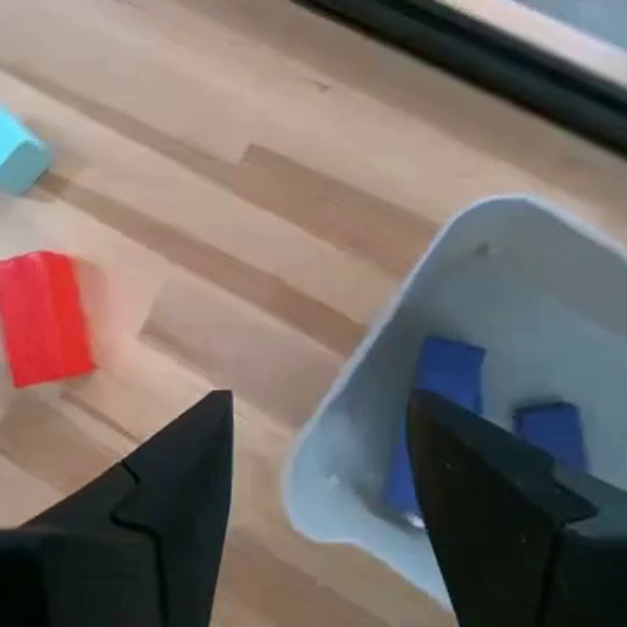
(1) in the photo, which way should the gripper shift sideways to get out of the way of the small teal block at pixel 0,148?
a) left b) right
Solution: b) right
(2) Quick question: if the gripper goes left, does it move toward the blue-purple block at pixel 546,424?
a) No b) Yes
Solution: a) No
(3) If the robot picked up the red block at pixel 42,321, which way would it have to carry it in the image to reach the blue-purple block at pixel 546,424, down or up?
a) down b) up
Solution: a) down
